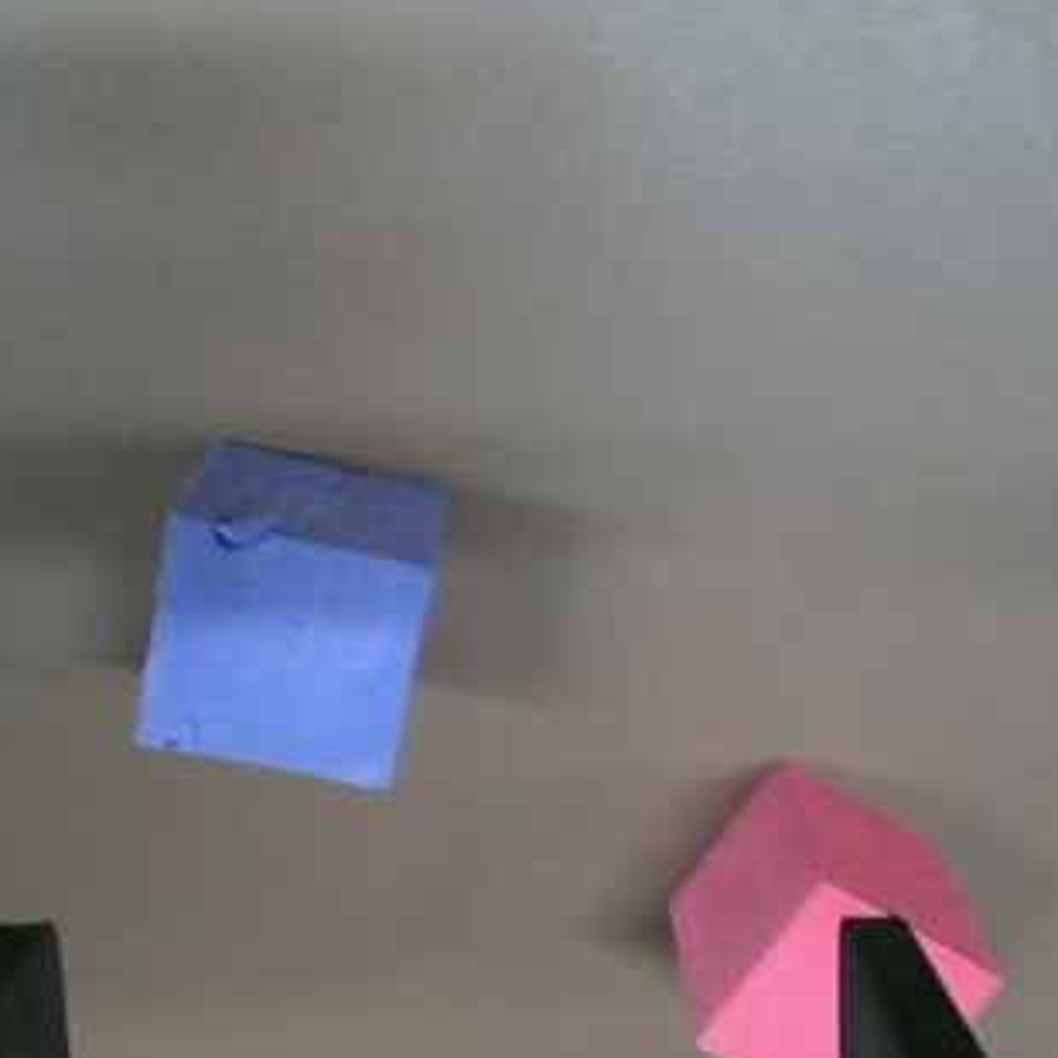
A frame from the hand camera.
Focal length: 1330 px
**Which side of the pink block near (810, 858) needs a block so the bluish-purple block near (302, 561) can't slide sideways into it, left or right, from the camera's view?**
left

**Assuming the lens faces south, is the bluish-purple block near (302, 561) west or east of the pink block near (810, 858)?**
east

